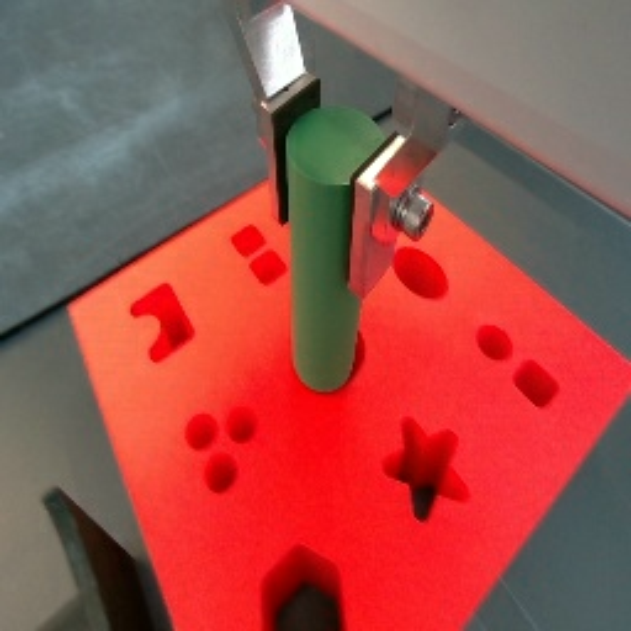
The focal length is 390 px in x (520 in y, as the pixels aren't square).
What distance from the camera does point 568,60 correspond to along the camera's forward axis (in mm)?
60

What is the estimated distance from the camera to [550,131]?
66 mm

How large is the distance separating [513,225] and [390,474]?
0.733 feet

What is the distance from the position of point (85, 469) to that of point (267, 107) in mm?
203

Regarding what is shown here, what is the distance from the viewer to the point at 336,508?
0.545 ft

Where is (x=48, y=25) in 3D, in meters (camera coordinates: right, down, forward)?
(-0.205, -0.171, 0.300)

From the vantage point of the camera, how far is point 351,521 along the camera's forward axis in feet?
0.535

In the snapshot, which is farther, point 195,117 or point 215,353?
point 195,117

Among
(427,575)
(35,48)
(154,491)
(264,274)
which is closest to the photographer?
(427,575)

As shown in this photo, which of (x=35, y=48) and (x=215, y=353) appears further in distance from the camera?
(x=35, y=48)

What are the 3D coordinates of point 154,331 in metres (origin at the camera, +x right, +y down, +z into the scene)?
(-0.088, 0.007, 0.219)

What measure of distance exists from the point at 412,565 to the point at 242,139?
29.7 centimetres

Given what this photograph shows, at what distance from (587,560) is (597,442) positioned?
56mm

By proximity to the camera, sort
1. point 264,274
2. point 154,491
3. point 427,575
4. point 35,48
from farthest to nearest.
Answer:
point 35,48 > point 264,274 > point 154,491 > point 427,575

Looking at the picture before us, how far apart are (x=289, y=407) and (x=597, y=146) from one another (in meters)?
0.152

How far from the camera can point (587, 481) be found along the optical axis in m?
0.215

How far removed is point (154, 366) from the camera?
0.681 ft

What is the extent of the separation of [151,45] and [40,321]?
7.64 inches

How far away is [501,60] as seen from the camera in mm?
67

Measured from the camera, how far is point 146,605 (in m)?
0.192

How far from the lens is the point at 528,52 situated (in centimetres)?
6.4

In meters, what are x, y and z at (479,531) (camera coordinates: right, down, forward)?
(0.071, 0.067, 0.158)

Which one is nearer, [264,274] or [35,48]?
[264,274]
